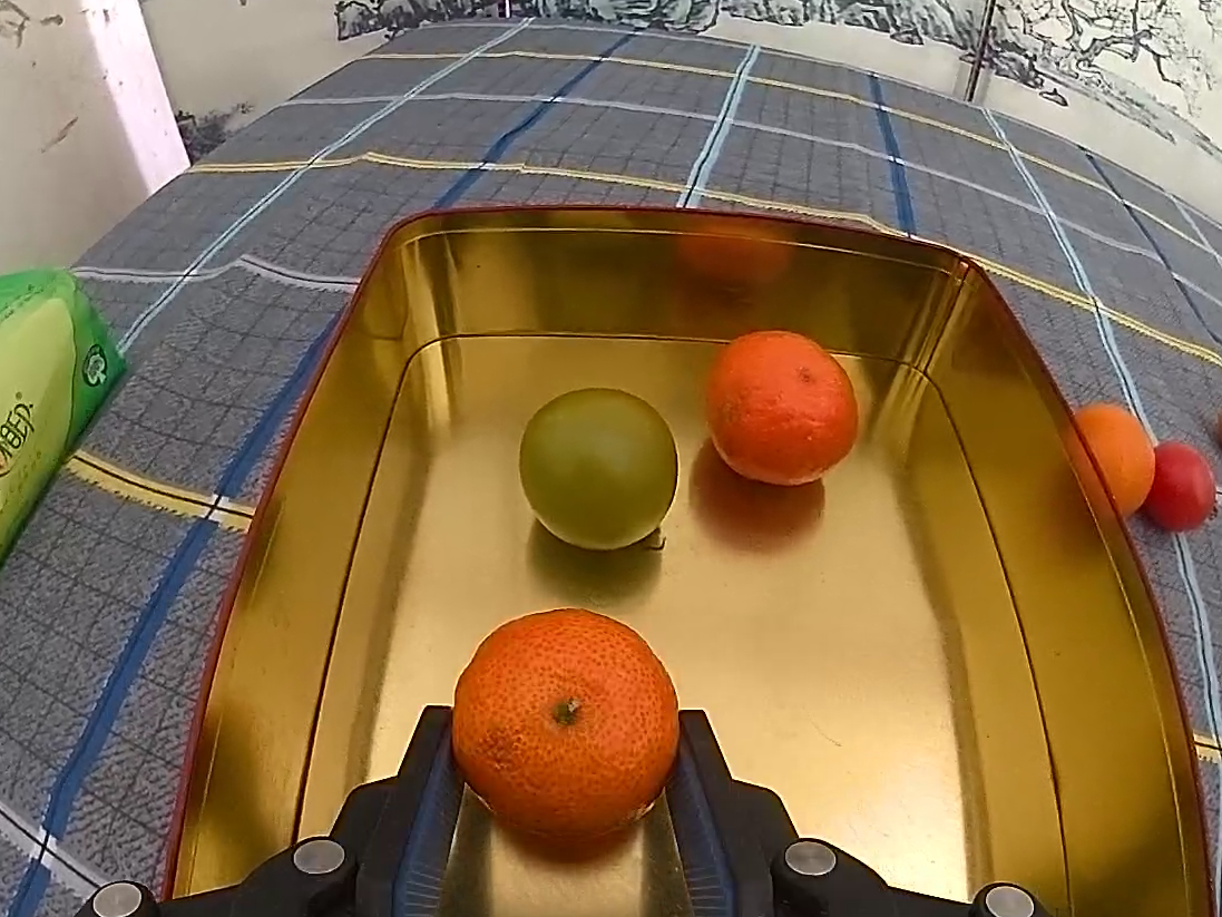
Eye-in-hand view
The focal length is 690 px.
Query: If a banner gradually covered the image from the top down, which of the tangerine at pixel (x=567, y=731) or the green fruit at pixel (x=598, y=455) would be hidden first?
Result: the green fruit
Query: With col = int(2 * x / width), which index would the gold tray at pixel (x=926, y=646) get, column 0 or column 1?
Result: column 1
